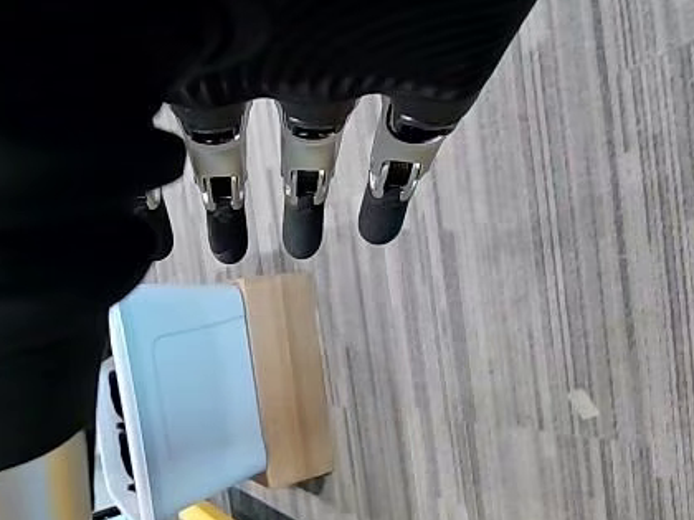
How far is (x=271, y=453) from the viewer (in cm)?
96.7

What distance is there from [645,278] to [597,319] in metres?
0.068

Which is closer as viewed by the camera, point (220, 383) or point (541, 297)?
point (541, 297)

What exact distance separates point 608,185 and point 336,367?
1.873ft

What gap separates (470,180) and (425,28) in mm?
681

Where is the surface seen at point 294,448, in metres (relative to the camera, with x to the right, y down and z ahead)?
(-0.102, 0.375, 1.000)

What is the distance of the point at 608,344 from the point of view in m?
0.632

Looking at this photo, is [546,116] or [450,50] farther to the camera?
[546,116]

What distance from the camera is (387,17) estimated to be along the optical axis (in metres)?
0.073

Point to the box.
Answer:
[192,385]

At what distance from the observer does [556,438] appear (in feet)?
2.257

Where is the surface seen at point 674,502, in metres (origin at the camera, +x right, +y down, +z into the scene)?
(0.358, 0.268, 0.594)

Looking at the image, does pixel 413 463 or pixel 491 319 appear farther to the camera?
pixel 413 463

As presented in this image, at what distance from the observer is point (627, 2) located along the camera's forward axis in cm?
58.0

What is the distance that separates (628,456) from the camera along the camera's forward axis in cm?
62.5

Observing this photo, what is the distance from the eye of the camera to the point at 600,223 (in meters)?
0.624

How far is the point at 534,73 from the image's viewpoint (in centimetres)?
65.7
